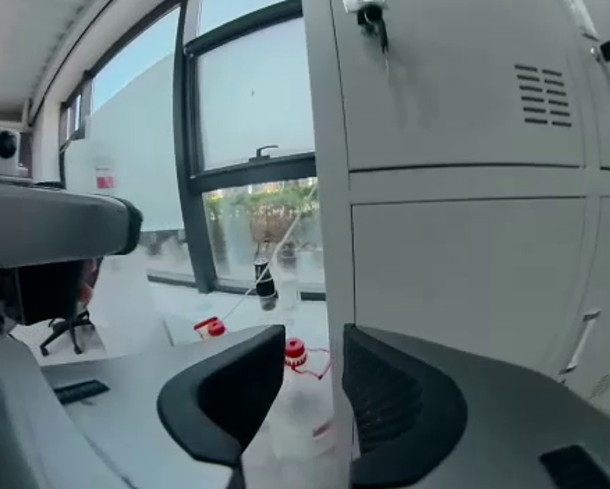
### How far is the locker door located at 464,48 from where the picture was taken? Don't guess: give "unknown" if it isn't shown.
About 11.2cm.

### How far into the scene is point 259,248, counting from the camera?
Its depth is about 117.6cm.

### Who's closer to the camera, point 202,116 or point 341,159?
Point 341,159 is nearer.

